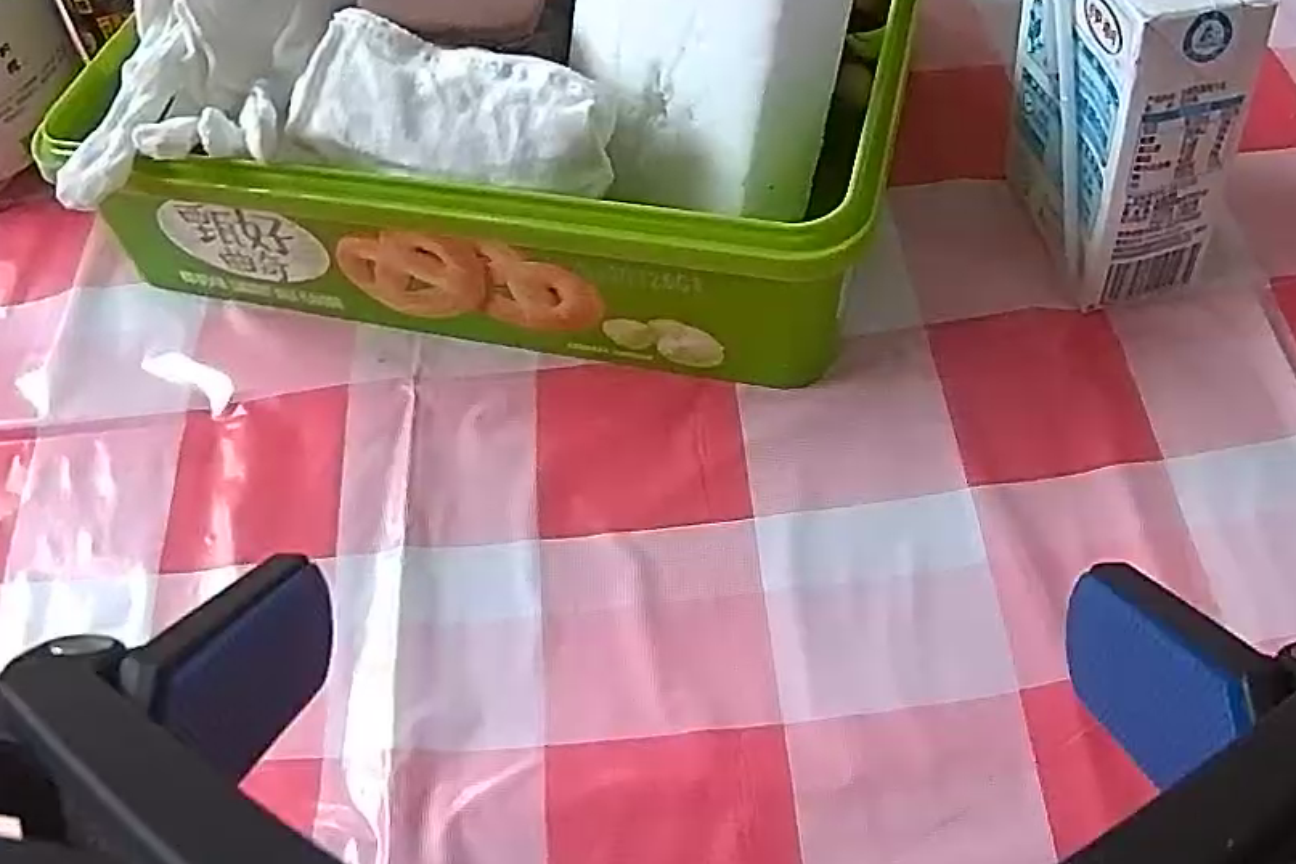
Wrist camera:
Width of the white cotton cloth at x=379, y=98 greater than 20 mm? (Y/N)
Y

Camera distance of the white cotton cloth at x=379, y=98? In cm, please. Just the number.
28.9

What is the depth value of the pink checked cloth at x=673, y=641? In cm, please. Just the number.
27.5

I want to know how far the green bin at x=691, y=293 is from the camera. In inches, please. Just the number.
11.7

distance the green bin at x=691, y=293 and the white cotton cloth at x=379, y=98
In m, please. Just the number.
0.092

